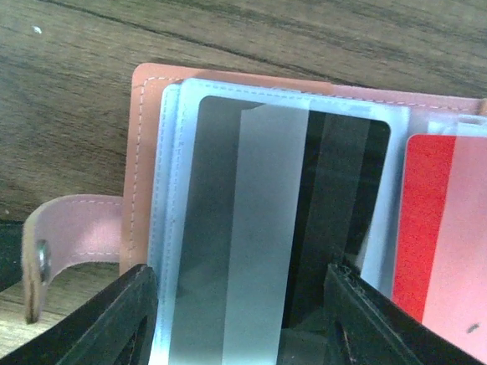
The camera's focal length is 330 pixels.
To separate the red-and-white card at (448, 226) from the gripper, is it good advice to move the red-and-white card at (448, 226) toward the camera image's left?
no
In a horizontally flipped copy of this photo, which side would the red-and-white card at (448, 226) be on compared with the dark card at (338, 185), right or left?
left
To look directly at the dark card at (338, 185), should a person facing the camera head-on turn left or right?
left
